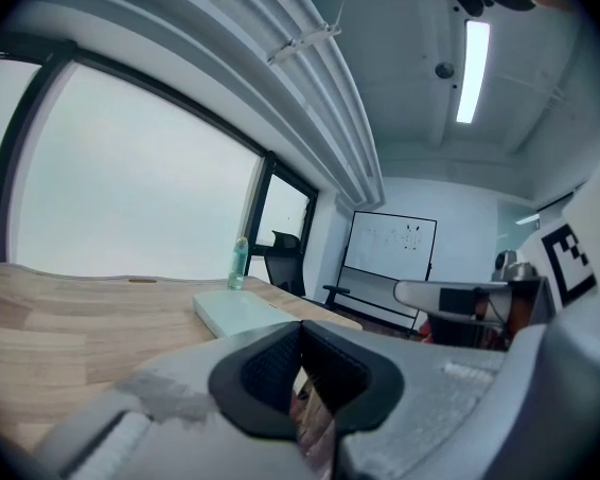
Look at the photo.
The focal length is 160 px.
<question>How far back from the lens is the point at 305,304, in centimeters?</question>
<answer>Approx. 78.9 centimeters</answer>
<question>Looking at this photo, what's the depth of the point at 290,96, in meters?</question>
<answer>Approx. 0.875 meters</answer>
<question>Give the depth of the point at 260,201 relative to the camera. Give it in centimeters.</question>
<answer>Approx. 129.8 centimeters</answer>
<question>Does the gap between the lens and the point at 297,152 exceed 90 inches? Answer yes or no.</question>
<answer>No</answer>
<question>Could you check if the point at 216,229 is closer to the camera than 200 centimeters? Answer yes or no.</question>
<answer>Yes</answer>
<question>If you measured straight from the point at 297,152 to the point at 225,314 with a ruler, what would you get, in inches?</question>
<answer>Approx. 49.4 inches</answer>
